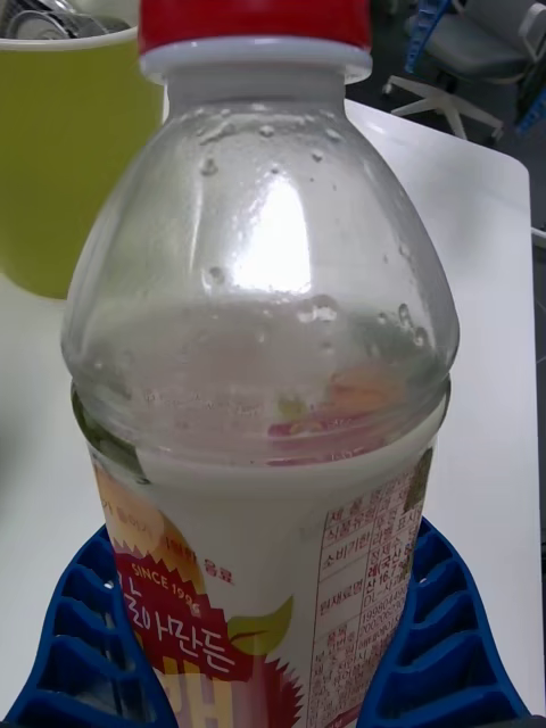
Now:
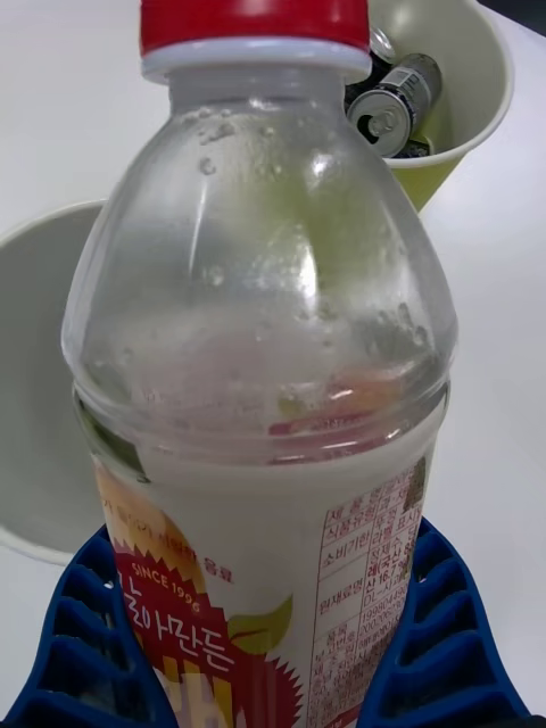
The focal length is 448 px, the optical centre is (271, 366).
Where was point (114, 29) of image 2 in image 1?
out of view
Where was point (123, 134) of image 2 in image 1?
out of view
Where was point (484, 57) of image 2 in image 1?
out of view
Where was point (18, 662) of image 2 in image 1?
out of view
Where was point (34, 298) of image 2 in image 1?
out of view
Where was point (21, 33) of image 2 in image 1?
out of view
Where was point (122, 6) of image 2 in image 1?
out of view
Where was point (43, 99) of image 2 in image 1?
out of view
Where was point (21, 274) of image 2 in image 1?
out of view
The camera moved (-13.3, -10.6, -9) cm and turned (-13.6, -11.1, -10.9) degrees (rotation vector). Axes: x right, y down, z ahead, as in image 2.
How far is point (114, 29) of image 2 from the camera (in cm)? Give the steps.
Same point in image 1: out of view, so can't triangulate
Depth: about 58.6 cm
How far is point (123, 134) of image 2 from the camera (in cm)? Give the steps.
Same point in image 1: out of view, so can't triangulate
Depth: about 53.4 cm
